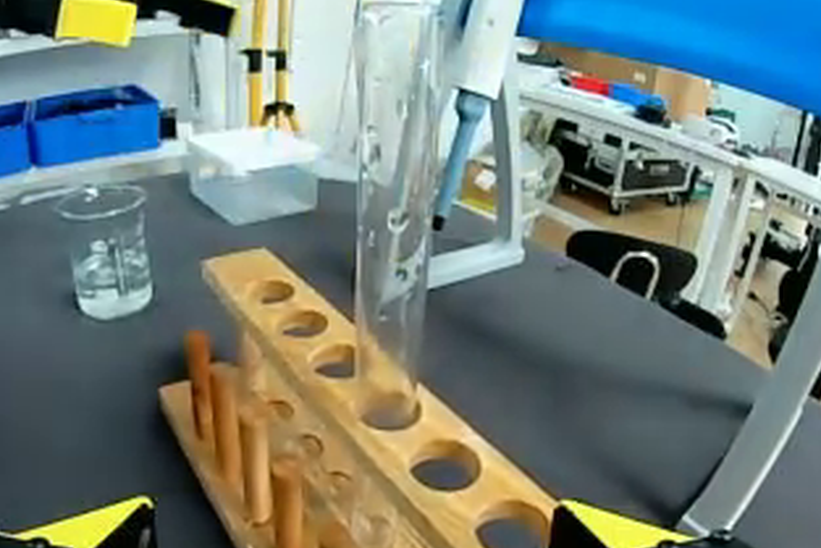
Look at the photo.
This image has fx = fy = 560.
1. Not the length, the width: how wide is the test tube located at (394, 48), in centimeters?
1.9 cm
